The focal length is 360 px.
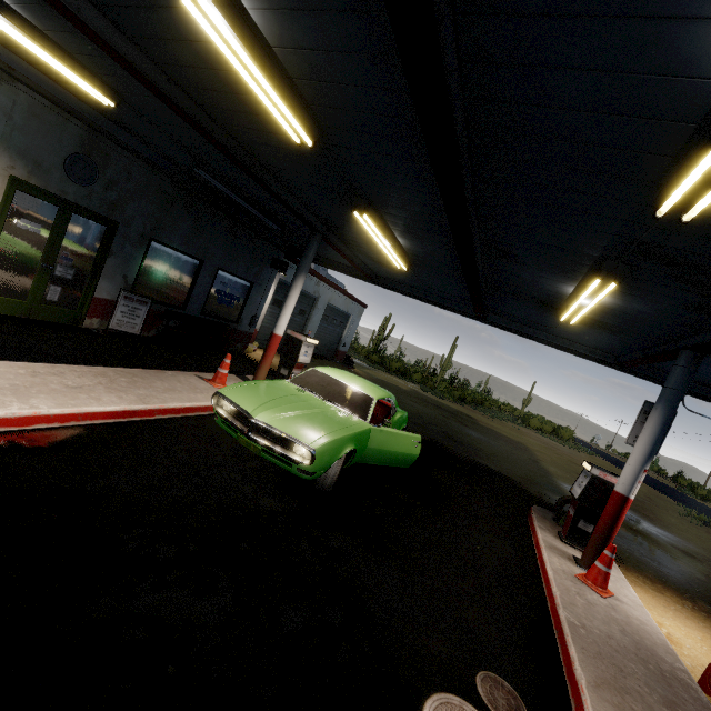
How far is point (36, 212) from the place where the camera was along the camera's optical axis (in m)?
6.81

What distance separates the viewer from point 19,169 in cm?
632

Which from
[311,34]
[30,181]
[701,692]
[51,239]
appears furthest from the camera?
[51,239]

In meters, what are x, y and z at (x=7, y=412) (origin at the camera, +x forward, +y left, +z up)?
(3.66, 3.59, -0.59)

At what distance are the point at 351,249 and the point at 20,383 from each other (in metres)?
7.21

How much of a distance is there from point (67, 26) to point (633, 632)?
9.98 m

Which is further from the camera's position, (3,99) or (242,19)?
(3,99)

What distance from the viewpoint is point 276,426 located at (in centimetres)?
457

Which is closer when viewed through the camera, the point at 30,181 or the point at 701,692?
the point at 701,692

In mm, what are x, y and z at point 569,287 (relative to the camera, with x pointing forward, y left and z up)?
(5672, -3412, 1090)

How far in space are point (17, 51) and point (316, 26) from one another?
611 centimetres

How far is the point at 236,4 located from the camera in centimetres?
273

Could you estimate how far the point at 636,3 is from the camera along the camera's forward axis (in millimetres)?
1700

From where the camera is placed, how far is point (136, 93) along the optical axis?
17.0 ft

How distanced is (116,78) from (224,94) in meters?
2.13

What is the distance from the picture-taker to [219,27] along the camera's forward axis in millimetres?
2730

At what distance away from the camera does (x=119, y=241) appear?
323 inches

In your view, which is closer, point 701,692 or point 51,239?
point 701,692

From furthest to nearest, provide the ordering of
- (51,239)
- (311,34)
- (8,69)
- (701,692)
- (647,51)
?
(51,239) > (8,69) > (701,692) > (311,34) > (647,51)

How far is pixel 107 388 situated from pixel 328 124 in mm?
4633

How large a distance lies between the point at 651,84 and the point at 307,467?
447 cm

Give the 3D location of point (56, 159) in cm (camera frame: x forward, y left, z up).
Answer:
(669, 563, 369)

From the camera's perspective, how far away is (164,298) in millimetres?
9812
